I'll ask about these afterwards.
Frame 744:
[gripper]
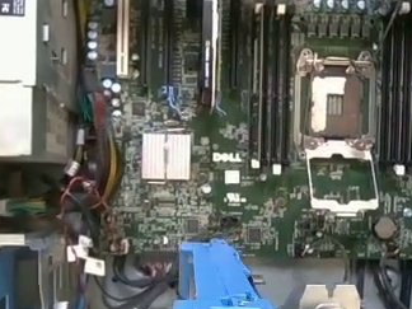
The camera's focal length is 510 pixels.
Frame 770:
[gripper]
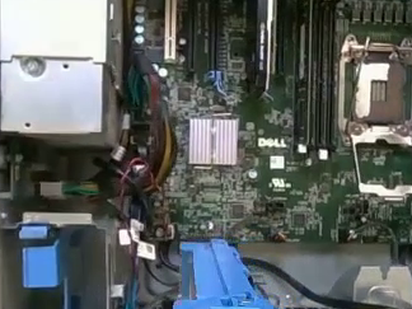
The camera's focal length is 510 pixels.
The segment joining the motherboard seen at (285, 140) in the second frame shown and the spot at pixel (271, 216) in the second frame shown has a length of 7.4 centimeters.
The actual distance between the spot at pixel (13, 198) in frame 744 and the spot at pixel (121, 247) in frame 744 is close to 11.4 centimeters.
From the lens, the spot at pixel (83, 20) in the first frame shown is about 46.7 centimeters away.
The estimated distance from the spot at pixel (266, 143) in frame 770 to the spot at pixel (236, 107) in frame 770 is 4.4 centimeters.
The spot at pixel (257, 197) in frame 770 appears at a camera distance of 48.1 centimeters.
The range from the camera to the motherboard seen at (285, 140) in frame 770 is 48.7 centimeters.
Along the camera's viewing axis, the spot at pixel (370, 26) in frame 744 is 50.1 centimeters out.
